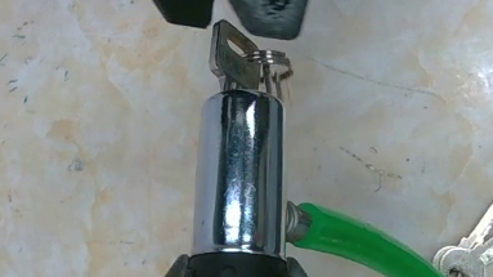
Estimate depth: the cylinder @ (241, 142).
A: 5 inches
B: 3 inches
A

